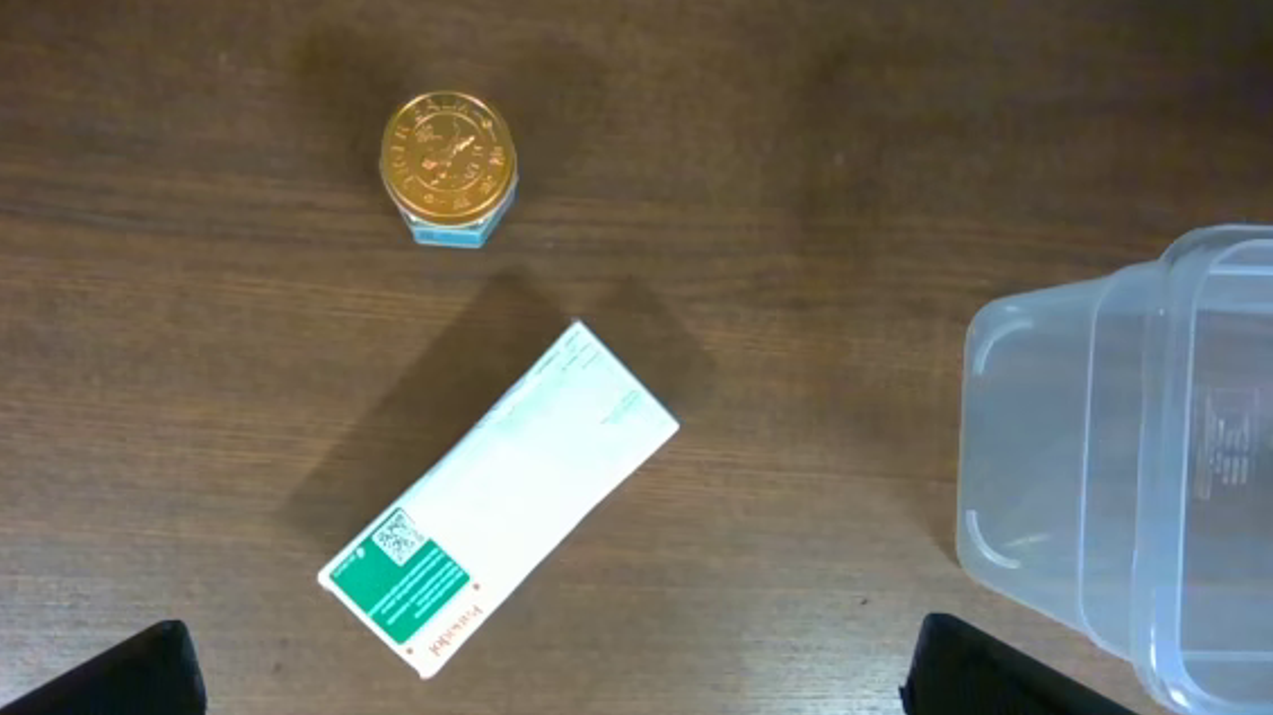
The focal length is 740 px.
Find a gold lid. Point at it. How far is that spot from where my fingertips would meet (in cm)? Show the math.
Where the fingertips would meet: pixel (555, 658), depth: about 9.5 cm
Gold lid: pixel (448, 156), depth: about 21.7 cm
Forward = object depth - fingertip depth = 21.7 - 9.5 = 12.2 cm
Right of the fingertips: about -3.3 cm
Down from the fingertips: about -10.6 cm
Distance = sqrt(forward^2 + right^2 + down^2) = sqrt(12.2^2 + (-3.3)^2 + (-10.6)^2) = 16.5 cm
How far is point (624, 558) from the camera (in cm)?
27.8
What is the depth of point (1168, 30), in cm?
30.0
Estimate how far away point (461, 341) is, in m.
0.27
